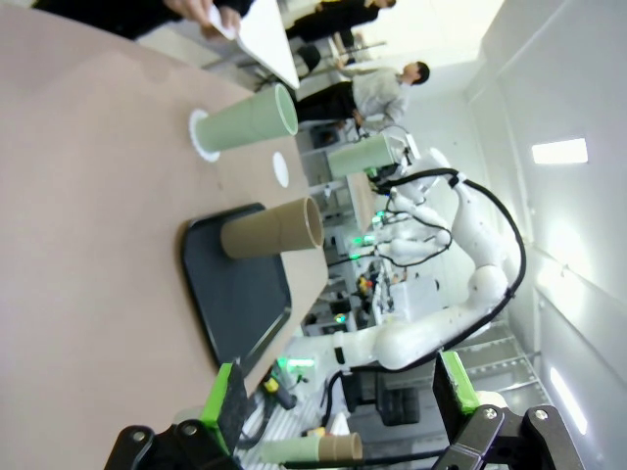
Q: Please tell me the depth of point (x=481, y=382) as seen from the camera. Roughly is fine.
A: ~3784 mm
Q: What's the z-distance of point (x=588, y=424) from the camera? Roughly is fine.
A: ~2420 mm
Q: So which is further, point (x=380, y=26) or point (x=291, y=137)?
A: Point (x=380, y=26)
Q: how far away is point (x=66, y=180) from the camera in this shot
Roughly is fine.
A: ~309 mm
